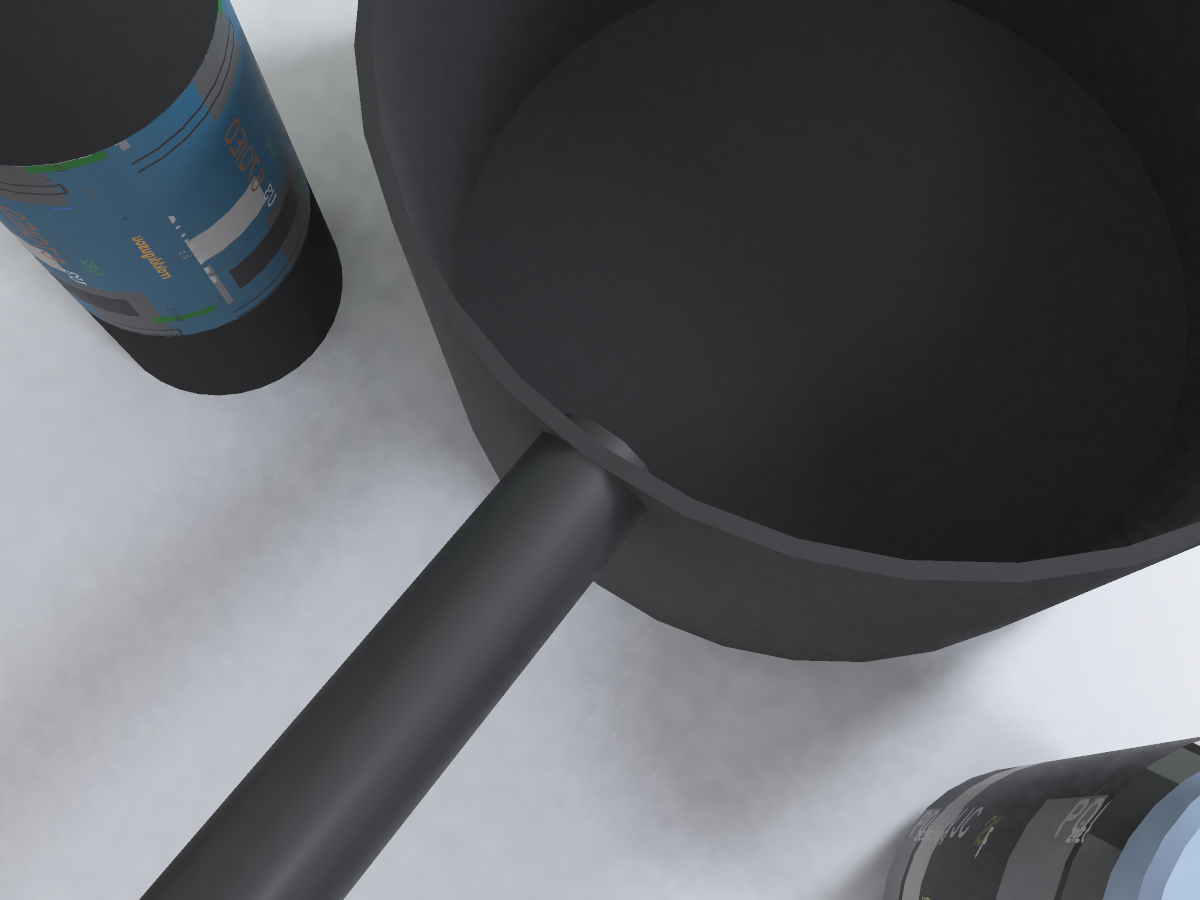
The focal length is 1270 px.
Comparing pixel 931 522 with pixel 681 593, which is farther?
pixel 931 522

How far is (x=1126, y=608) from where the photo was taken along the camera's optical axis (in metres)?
0.307

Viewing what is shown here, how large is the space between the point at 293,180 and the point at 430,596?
127 mm

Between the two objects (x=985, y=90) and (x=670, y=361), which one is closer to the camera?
(x=670, y=361)

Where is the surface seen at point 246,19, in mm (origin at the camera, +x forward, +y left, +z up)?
(354, 98, 120)

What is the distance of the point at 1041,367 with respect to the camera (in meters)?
0.321

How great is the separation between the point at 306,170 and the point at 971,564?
22.0 centimetres

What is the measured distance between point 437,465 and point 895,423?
114 mm

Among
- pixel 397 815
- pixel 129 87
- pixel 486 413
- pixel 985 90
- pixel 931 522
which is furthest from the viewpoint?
pixel 985 90

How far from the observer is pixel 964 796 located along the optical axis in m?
0.267

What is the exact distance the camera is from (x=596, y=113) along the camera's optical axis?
34.1cm

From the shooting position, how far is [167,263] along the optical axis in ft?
0.826

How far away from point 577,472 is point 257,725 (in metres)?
0.141

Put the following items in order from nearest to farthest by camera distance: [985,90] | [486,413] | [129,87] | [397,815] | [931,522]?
[397,815]
[129,87]
[486,413]
[931,522]
[985,90]

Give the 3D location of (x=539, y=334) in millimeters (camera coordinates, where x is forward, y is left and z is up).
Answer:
(323, 15, 29)

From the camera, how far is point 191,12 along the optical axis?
0.686ft

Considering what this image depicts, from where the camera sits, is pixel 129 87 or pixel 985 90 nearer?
pixel 129 87

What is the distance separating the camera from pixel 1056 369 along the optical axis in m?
0.321

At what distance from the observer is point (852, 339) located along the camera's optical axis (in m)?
0.323

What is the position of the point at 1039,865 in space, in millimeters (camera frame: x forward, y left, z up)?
(192, -66, -63)

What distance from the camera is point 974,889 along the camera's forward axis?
218mm

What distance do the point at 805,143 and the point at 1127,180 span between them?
0.280 ft

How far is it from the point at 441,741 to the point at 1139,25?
0.252m
